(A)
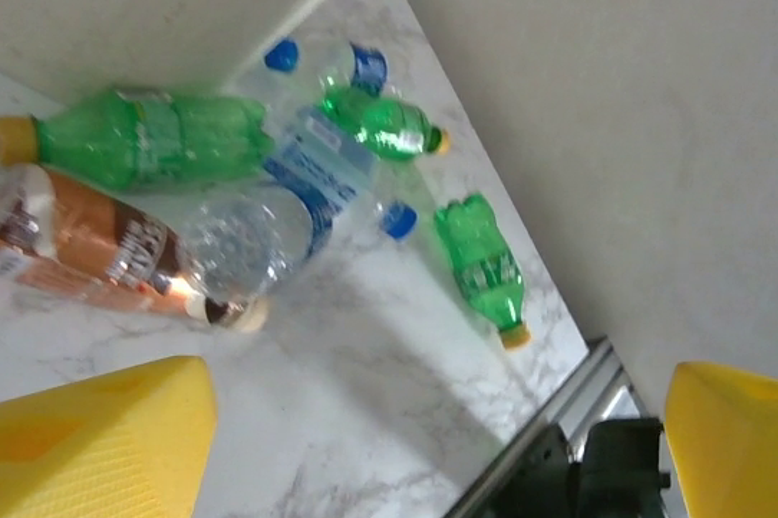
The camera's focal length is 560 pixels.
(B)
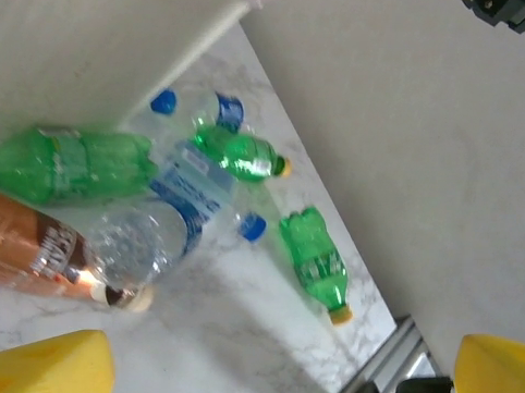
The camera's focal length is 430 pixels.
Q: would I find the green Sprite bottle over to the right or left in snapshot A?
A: left
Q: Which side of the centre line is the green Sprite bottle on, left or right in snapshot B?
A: left
